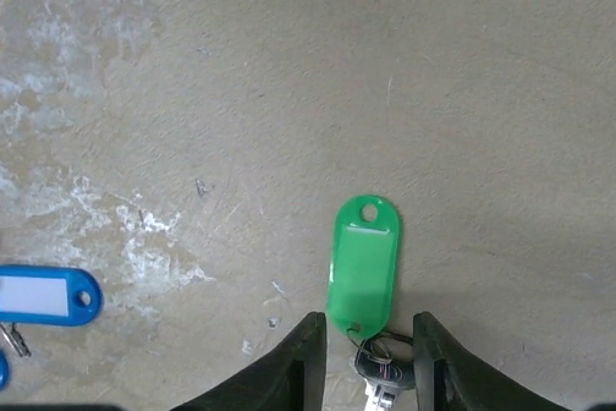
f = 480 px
will need to grip the green-tagged key located at (366,242), how wide is it
(in cm)
Answer:
2.2 centimetres
I'm trying to tell which is farther from the camera, the green-tagged key located at (366,242) or the silver key located at (12,336).
Answer:
The silver key
What's the biggest dimension of the green-tagged key located at (366,242)? (in cm)
Answer:
4.8 centimetres
